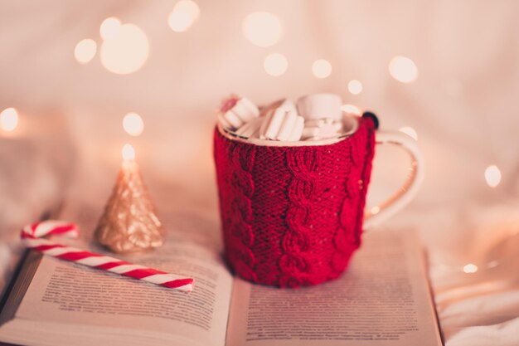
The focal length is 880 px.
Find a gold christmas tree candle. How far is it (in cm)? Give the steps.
Pixel: (129, 212)
Edge pixels: (128, 144), (130, 251)
Size in the image = √((130 − 128)² + (251 − 144)²) = 107 px
Real size ≈ 6.6 cm
Depth = focal length × real size / size in the image = 880 × 6.6 / 107 = 54.3 cm
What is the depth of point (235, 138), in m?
0.499
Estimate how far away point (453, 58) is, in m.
0.610
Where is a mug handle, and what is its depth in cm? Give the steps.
Pixel: (407, 185)
Edge pixels: (379, 223), (409, 136)
Size in the image = √((409 − 379)² + (223 − 136)²) = 92 px
Real size ≈ 5.6 cm
Depth = focal length × real size / size in the image = 880 × 5.6 / 92 = 53.6 cm
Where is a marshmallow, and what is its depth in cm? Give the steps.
Pixel: (320, 106)
Edge pixels: (297, 106), (340, 106)
Size in the image = 340 − 297 = 43 px
Real size ≈ 2.5 cm
Depth = focal length × real size / size in the image = 880 × 2.5 / 43 = 51.2 cm
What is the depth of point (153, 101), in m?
0.629
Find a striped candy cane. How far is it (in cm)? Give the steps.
Pixel: (94, 258)
Edge pixels: (21, 230), (192, 289)
Size in the image = √((192 − 21)² + (289 − 230)²) = 181 px
Real size ≈ 10.6 cm
Depth = focal length × real size / size in the image = 880 × 10.6 / 181 = 51.5 cm
